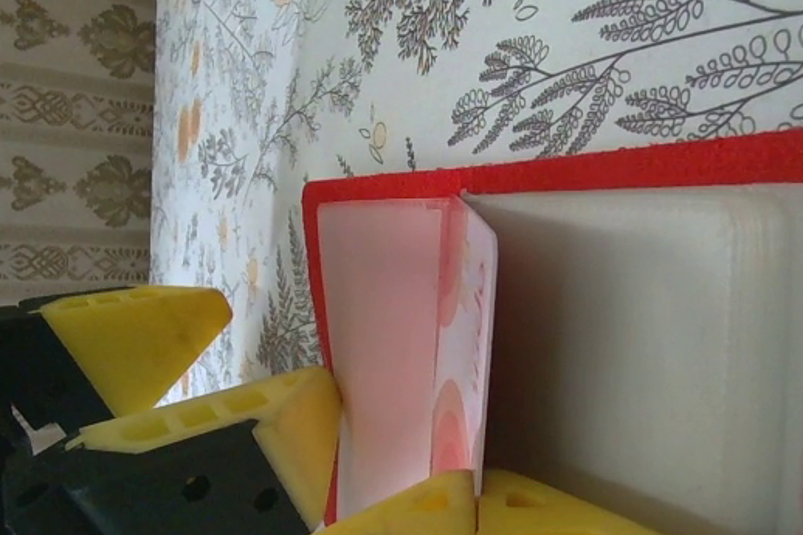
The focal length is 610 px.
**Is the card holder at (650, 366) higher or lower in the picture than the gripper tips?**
Higher.

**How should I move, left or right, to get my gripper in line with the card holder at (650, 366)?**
Right.

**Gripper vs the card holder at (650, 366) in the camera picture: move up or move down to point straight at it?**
Up.

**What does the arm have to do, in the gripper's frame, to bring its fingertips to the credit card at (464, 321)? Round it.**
Left: 0 cm / up: 2 cm / forward: 2 cm.

